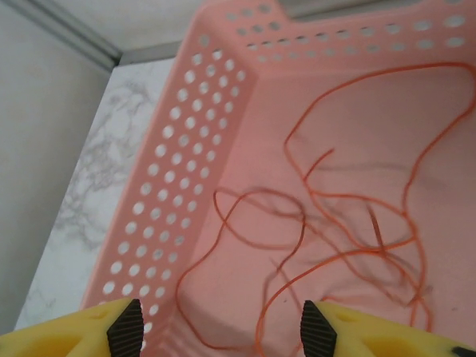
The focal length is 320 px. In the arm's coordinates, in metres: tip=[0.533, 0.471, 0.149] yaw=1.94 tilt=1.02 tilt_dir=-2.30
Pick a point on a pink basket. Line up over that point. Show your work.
Pink basket: pixel (196, 160)
Spot straight below the gripper: (347, 320)
Gap right in the picture ~ -0.090 m
Gap up in the picture ~ 0.120 m
Picture right, in the arm's axes = (cos(yaw), sin(yaw)) = (cos(1.94), sin(1.94)) = (-0.361, 0.933)
Picture up, in the arm's axes = (-sin(yaw), cos(yaw)) = (-0.933, -0.361)
Move = gap right * picture right + gap up * picture up = -0.090 * (-0.361, 0.933) + 0.120 * (-0.933, -0.361) = (-0.079, -0.127) m
Goal = tip + move = (0.533, 0.471) + (-0.079, -0.127) = (0.454, 0.344) m
Length of the move = sqrt((-0.079)**2 + (-0.127)**2) = 0.150 m
Already lined up (within 0.02 m)? 0.150 >= 0.02, so no
